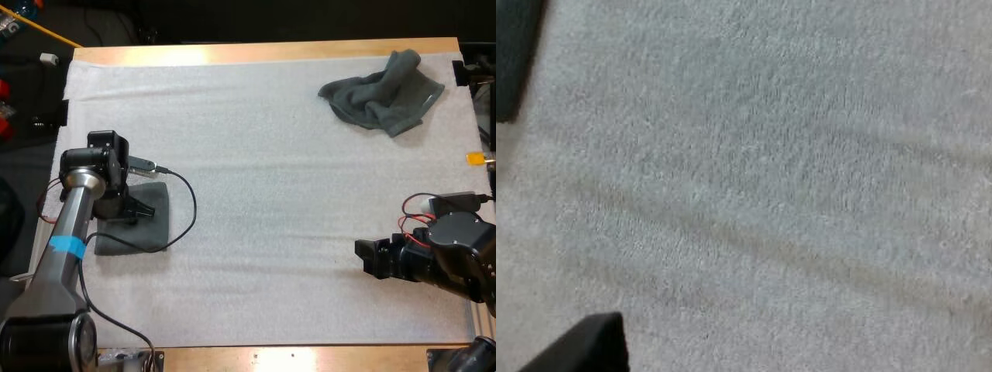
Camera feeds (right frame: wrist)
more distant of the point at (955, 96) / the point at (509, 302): the point at (509, 302)
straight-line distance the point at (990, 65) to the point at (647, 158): 21.4 cm
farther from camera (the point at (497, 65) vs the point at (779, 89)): the point at (497, 65)
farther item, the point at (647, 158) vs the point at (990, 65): the point at (647, 158)
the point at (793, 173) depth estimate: 40.2 cm
